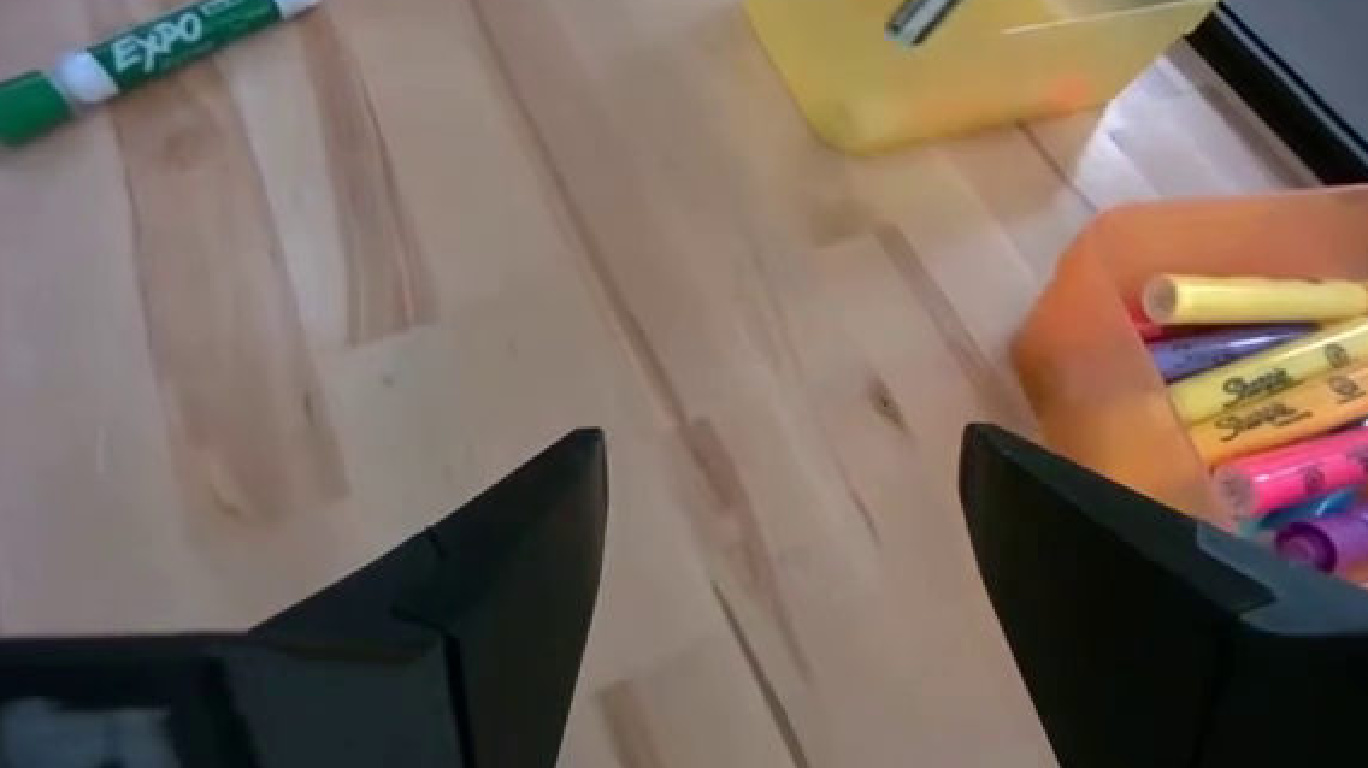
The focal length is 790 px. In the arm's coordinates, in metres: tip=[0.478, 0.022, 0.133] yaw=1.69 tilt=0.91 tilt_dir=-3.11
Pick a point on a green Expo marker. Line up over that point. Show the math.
Green Expo marker: pixel (10, 111)
Where the gripper would land: (709, 641)
Error right in the picture ≈ -0.240 m
Error up in the picture ≈ 0.155 m
Picture right, in the arm's axes = (cos(yaw), sin(yaw)) = (cos(1.69), sin(1.69)) = (-0.119, 0.993)
Picture up, in the arm's axes = (-sin(yaw), cos(yaw)) = (-0.993, -0.119)
Move = error right · picture right + error up · picture up = -0.240 · (-0.119, 0.993) + 0.155 · (-0.993, -0.119) = (-0.125, -0.257) m
Goal = tip + move = (0.478, 0.022) + (-0.125, -0.257) = (0.353, -0.235) m
Length of the move = √((-0.125)² + (-0.257)²) = 0.286 m
Lined up already (within 0.02 m)? 0.286 ≥ 0.02, so no
